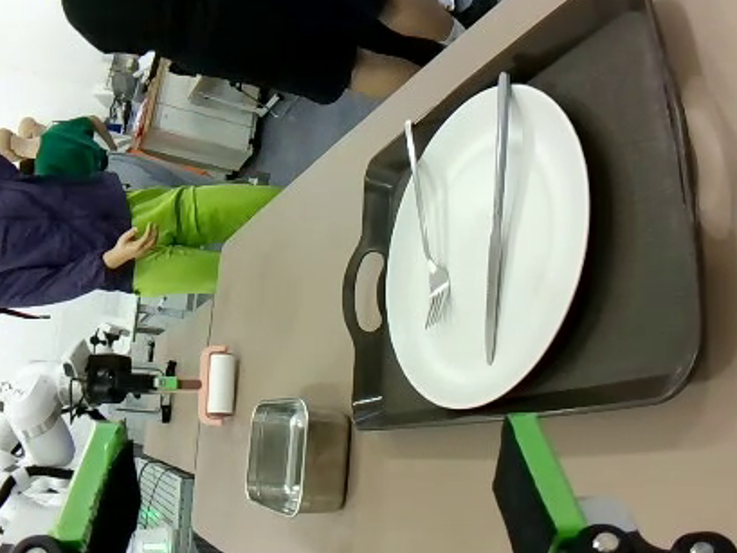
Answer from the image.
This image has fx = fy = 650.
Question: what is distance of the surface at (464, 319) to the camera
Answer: In camera coordinates, the surface at (464, 319) has a depth of 520 millimeters.

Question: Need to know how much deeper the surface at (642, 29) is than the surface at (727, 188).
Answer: The difference in camera distance, the surface at (642, 29) minus the surface at (727, 188), is 68 millimeters.

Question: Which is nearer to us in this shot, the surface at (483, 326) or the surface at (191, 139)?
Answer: Between the surface at (191, 139) and the surface at (483, 326), the nearer to the camera turns out to be the surface at (483, 326).

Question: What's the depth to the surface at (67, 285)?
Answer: Seen from the camera, the surface at (67, 285) lies at a depth of 1955 millimeters.

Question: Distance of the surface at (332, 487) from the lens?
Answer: In camera coordinates, the surface at (332, 487) has a depth of 662 millimeters.

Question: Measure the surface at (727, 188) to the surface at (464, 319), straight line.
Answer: The surface at (727, 188) and the surface at (464, 319) are 242 millimeters apart.

